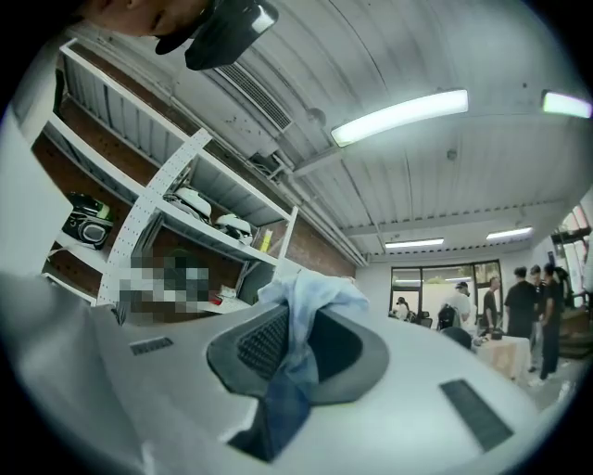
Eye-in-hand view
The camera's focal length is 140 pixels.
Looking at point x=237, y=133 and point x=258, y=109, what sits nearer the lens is point x=258, y=109.
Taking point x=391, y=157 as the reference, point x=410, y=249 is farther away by 1.9 m.
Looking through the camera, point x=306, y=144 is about 1.6 m away.
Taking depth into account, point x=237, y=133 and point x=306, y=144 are 0.8 m apart.
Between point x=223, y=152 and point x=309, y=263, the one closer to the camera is point x=223, y=152.
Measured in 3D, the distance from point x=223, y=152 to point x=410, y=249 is 4.6 m.
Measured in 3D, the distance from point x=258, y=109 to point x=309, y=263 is 2.4 m.
